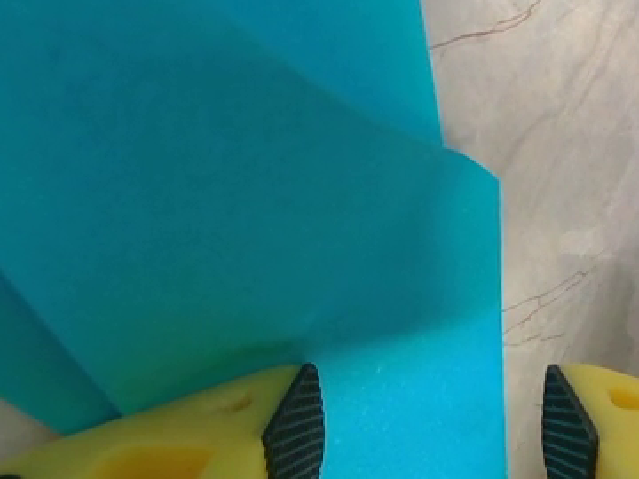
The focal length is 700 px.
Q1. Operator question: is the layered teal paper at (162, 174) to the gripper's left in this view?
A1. yes

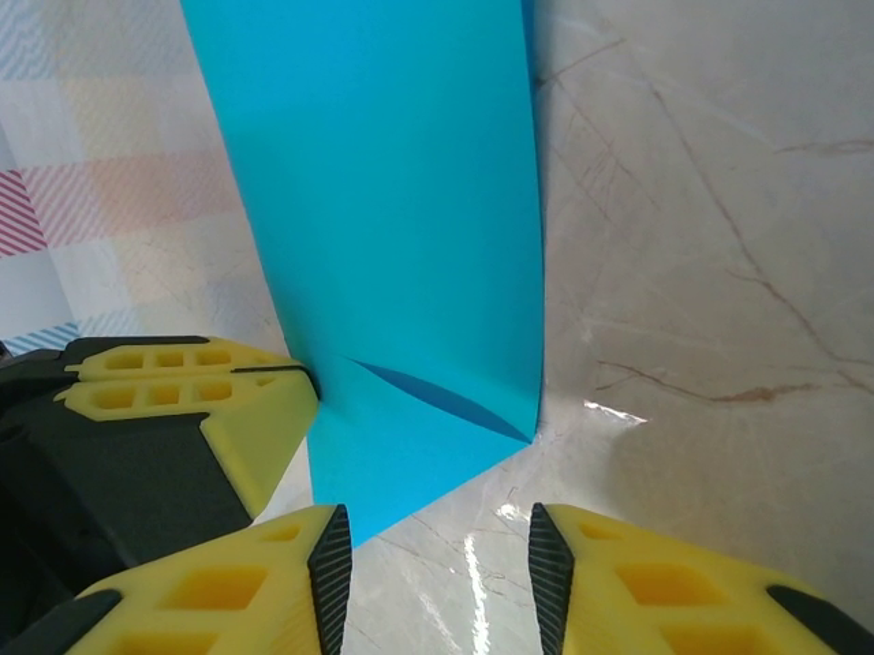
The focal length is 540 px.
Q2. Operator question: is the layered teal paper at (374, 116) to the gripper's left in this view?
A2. yes

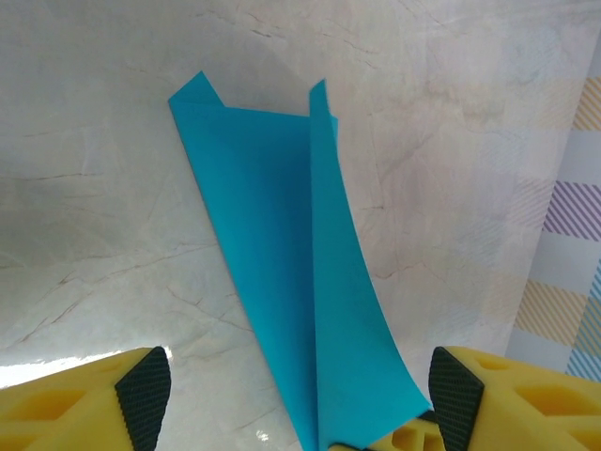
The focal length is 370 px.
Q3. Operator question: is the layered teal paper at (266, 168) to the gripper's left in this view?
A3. yes

